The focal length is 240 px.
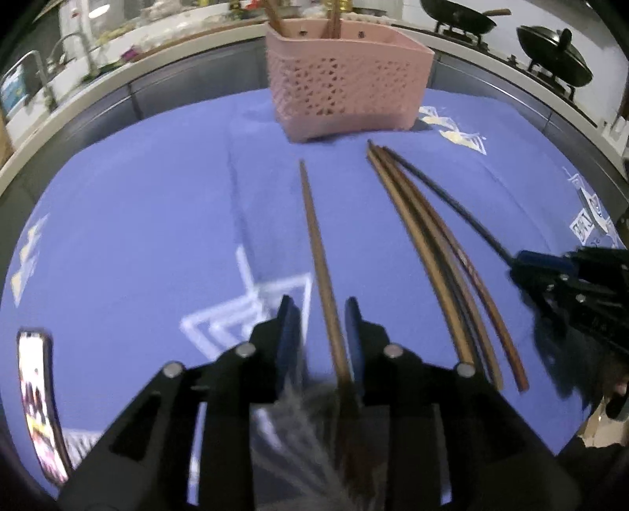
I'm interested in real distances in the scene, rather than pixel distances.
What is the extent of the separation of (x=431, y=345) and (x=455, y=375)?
6.3 cm

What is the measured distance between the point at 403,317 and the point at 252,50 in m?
0.743

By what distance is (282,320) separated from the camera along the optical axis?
10.0cm

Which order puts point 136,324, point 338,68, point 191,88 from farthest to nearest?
1. point 191,88
2. point 338,68
3. point 136,324

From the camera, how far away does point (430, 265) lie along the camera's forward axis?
5.72 inches

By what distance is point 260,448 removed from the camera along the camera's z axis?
0.089m

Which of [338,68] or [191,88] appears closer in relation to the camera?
[338,68]

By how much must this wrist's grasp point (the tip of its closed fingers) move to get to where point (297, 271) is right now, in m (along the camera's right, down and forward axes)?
(-0.012, -0.022, 0.013)

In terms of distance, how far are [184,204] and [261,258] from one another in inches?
3.38

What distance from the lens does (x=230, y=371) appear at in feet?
0.215

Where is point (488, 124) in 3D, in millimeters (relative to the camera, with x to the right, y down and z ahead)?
(305, -224, 312)

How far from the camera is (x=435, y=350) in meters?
0.119

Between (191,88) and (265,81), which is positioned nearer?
(191,88)

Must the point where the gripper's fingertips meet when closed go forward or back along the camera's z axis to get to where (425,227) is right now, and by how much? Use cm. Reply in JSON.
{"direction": "forward", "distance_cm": 3.3}

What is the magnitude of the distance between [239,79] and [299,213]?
2.047 feet

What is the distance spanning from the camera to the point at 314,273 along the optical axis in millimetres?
143

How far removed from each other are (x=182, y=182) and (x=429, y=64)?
0.270 m

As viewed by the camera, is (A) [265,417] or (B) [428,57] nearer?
(A) [265,417]

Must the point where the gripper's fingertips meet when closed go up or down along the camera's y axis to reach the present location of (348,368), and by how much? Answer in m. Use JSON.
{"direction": "down", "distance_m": 0.027}

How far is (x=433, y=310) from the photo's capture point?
0.133 meters

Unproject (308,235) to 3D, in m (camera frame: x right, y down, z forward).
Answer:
(-0.006, -0.009, 0.158)

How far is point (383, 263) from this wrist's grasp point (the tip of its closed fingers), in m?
0.052

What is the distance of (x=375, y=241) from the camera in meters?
0.158

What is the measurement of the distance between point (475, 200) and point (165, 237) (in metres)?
0.262

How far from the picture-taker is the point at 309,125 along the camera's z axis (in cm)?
20.7

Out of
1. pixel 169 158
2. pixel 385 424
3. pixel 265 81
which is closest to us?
pixel 385 424

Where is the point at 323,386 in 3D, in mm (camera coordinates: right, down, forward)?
(3, 70, 109)
